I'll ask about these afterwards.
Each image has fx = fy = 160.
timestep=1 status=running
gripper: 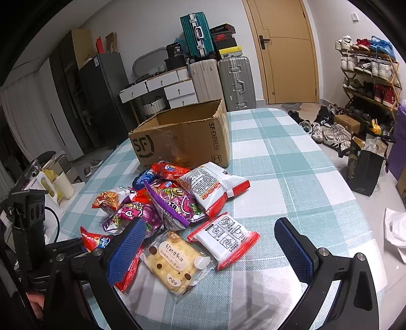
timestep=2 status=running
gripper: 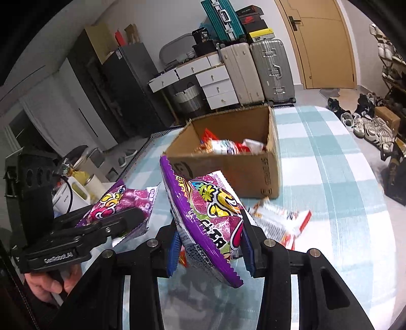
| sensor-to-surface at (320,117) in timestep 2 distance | 13.7 inches |
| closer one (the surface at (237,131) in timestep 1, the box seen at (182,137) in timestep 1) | the box seen at (182,137) in timestep 1 |
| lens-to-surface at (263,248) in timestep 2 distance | 2.8 inches |
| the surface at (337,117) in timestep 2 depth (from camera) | 12.5 inches |
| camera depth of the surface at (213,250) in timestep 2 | 3.1 inches |
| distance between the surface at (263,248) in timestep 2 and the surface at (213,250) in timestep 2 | 1.1 inches |
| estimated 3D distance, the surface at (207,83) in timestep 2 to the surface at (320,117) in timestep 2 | 58.3 inches |
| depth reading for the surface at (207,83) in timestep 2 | 59.4 inches |
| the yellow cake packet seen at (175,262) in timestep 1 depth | 6.2 inches |
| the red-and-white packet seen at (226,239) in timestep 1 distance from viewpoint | 6.3 inches |
